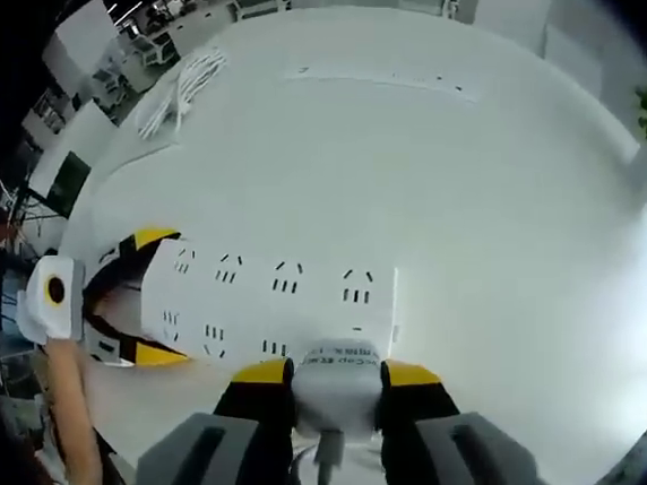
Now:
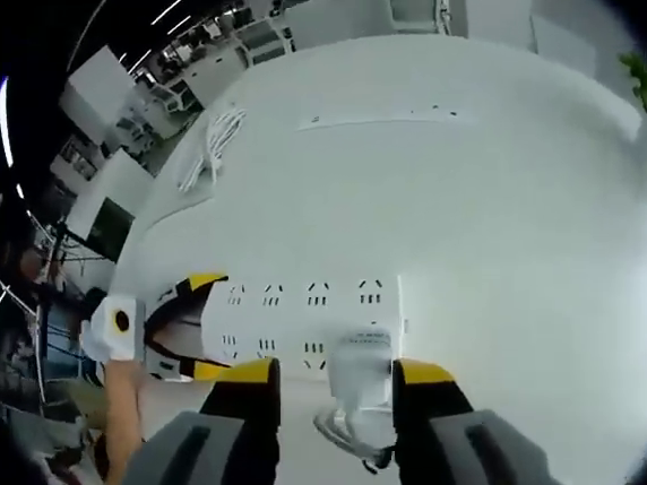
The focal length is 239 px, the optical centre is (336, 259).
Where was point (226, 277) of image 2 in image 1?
[178, 234]
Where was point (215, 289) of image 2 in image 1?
[161, 249]
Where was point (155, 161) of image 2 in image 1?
[124, 112]
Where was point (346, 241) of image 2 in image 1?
[329, 202]
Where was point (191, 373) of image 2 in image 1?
[132, 357]
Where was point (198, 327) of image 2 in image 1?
[139, 296]
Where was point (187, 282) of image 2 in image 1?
[131, 239]
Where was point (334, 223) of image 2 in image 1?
[315, 180]
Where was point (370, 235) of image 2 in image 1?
[359, 199]
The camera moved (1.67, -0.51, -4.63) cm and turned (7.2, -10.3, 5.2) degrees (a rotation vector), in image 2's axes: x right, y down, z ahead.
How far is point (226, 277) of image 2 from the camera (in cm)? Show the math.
Match in image 1: (178, 234)
Lens distortion: too large to triangulate
Depth by eye ≈ 26.1 cm
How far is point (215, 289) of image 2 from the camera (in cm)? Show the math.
Match in image 1: (161, 249)
Lens distortion: too large to triangulate
Depth by eye ≈ 24.2 cm
